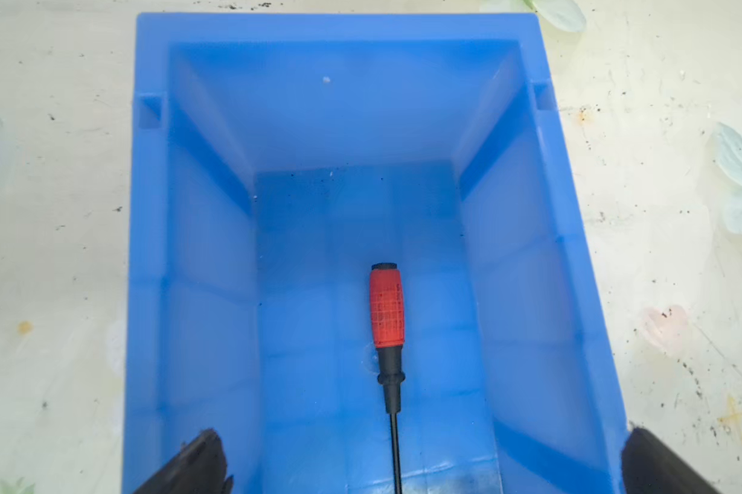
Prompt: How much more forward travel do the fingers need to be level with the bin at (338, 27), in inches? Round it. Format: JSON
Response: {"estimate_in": 4}

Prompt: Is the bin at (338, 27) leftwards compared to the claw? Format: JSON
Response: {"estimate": true}

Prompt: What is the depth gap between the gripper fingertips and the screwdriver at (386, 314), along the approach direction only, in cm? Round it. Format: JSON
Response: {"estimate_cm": 12}

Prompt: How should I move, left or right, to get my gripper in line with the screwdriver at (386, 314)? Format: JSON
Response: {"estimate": "left"}

